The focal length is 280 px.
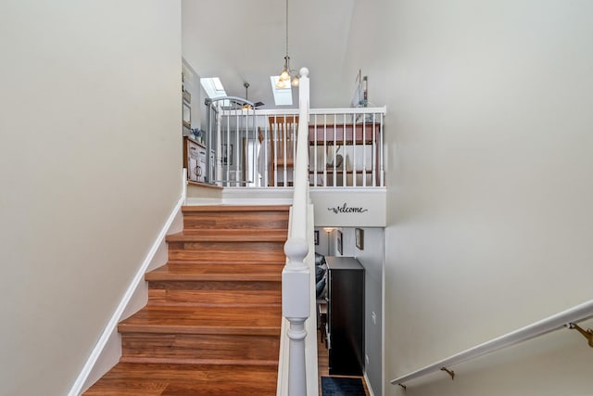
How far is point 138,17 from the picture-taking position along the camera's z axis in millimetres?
1713

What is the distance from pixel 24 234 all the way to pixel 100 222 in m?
0.38

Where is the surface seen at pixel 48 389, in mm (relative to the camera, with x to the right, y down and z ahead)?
(-943, 730, 1066)

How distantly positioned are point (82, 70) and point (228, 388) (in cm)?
152

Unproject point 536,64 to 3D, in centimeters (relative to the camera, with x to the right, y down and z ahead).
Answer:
(78, -44, 91)

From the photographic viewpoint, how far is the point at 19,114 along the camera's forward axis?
96 cm

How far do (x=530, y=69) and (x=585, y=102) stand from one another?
0.26m

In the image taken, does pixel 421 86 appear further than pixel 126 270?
Yes

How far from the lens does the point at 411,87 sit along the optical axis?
209 centimetres

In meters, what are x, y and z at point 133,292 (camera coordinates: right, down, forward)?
(-0.91, 0.53, 1.57)

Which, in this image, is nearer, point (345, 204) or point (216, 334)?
point (216, 334)

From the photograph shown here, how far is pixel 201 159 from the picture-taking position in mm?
3615

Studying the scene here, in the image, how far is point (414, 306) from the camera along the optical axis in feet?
6.82

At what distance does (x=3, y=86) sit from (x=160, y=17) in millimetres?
1414

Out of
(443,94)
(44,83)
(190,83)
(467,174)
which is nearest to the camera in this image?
(44,83)

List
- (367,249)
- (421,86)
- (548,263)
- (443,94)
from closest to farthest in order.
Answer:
(548,263)
(443,94)
(421,86)
(367,249)

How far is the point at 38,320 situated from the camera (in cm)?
103

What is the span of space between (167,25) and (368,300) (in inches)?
151

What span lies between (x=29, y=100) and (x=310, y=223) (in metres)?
1.39

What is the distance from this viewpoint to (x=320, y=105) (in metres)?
8.31

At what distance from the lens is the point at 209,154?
133 inches

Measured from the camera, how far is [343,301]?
4.36 metres

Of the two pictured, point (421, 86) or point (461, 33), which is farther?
point (421, 86)
